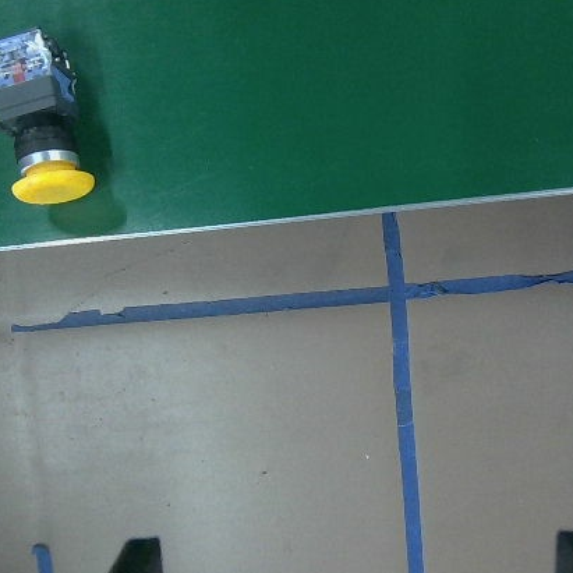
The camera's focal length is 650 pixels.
In the wrist-mounted camera's frame, is an up or a down shift needed to point at the yellow-capped button?
=> up
How much do the fingers need to go left or right to get in line with the yellow-capped button? Round it.
=> left: 14 centimeters
I want to know how far the yellow-capped button is from the camera. Round it.
=> 31 centimeters
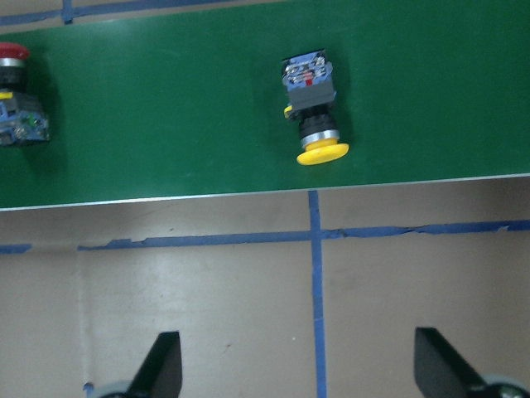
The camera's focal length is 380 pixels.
In the wrist-mounted camera's frame, is an up or a down shift needed to point at the red-capped push button?
=> up
How much do the fingers need to go left or right to get in line with the red-capped push button? Round it.
=> left: 22 centimeters
I want to know how far the red-capped push button is from the camera. Round it.
=> 30 centimeters
